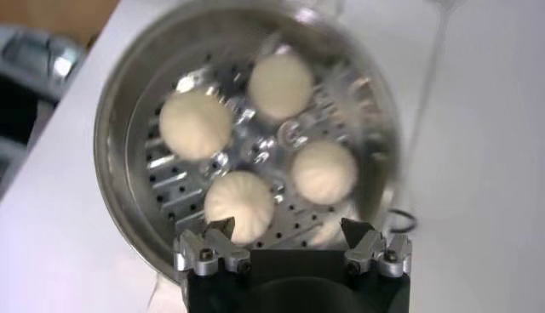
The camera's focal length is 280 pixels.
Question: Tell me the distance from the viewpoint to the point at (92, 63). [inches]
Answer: 17.6 inches or so.

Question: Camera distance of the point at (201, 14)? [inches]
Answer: I'd estimate 10.8 inches.

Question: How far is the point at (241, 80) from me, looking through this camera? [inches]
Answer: Approximately 13.5 inches.

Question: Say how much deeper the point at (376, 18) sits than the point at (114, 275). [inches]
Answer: Just about 7.1 inches.

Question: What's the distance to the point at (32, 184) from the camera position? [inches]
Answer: 15.8 inches.

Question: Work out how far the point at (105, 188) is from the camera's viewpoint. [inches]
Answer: I'd say 9.0 inches.

